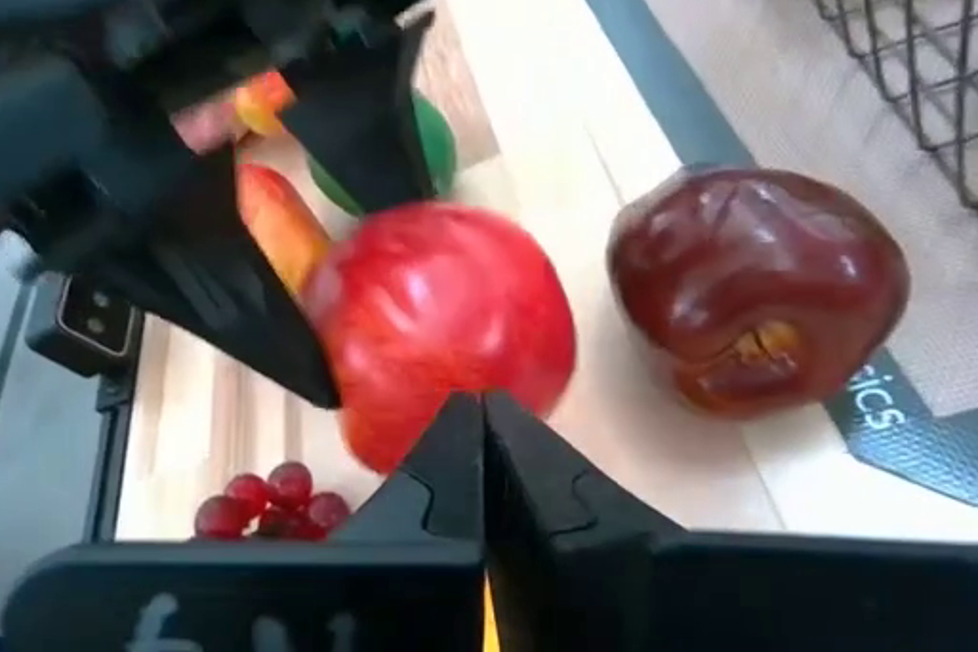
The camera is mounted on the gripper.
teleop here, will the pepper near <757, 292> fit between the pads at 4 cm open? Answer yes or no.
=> No.
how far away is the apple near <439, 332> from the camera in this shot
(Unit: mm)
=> 154 mm.
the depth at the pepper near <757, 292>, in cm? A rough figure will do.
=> 16 cm.
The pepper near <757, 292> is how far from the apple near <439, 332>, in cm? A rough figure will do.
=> 9 cm.
